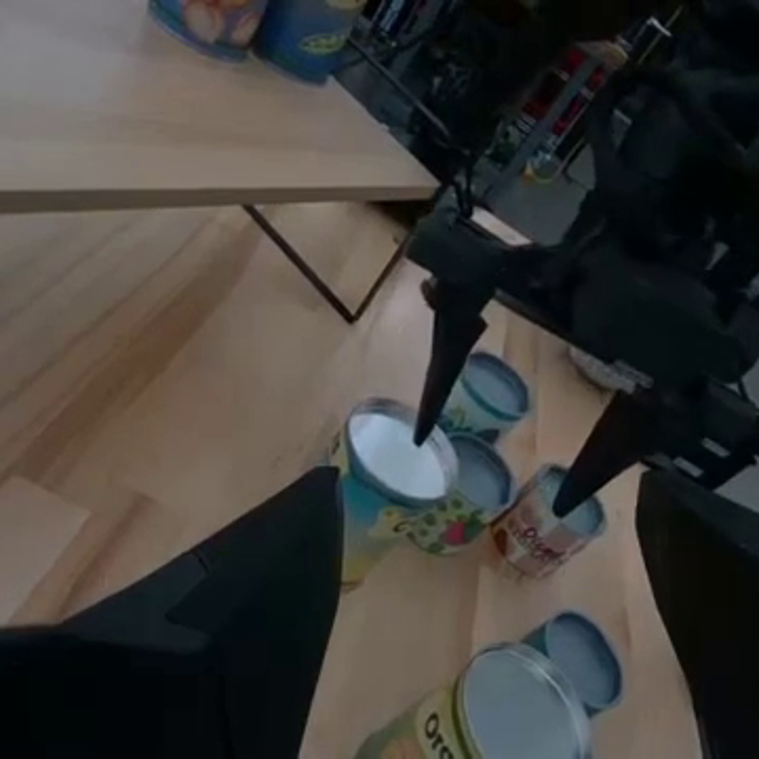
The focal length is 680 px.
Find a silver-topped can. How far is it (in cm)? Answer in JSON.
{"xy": [399, 475], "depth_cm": 35.0}
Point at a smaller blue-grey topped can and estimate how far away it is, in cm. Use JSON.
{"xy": [488, 403], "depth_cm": 47.3}
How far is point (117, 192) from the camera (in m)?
0.295
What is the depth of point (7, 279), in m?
0.417
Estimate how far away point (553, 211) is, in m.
3.584
